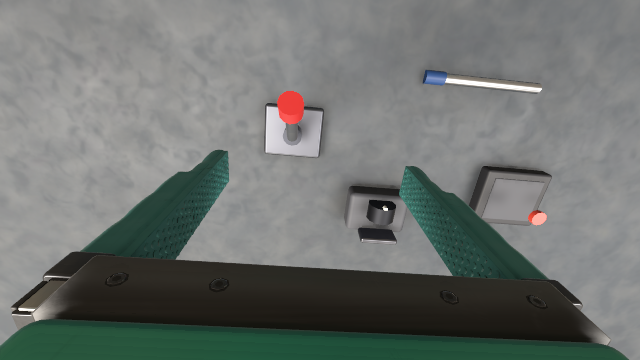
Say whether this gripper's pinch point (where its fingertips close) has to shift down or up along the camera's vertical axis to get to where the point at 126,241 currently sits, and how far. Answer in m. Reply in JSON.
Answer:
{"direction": "down", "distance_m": 0.026}

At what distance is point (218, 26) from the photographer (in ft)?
1.281

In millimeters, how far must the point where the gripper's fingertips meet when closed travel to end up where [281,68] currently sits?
266

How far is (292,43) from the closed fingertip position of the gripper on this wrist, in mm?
274

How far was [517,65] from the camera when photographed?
422mm

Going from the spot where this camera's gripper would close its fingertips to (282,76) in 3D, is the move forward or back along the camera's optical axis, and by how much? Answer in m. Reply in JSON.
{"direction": "forward", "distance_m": 0.210}

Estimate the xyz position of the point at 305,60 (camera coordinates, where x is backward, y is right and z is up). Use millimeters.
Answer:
(-410, -21, 175)

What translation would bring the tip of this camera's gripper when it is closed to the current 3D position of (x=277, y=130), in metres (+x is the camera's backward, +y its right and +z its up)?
(-0.226, -0.064, 0.072)

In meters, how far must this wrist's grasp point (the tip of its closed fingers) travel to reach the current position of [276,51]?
0.274

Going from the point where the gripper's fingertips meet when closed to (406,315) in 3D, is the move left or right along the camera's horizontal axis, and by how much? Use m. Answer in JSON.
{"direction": "right", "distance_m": 0.022}

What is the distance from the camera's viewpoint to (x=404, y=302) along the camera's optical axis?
0.229 ft

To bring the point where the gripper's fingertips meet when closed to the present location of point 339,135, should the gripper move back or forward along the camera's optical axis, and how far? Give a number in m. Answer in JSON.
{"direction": "forward", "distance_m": 0.247}

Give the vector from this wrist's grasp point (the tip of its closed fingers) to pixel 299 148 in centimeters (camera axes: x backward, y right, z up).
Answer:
(-23.8, -3.0, 4.5)

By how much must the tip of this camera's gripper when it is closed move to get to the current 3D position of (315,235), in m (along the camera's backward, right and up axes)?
(-0.321, -0.006, -0.109)

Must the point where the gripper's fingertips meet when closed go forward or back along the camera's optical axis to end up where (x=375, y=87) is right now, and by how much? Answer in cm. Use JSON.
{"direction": "forward", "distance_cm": 22.0}

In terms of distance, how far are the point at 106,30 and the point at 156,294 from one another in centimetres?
47.5

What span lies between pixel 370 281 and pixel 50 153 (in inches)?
23.26

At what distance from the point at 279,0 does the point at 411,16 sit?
0.603ft

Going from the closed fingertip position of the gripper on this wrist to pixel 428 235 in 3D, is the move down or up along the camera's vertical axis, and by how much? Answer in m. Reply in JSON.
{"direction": "down", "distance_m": 0.037}

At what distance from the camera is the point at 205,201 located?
6.23 inches
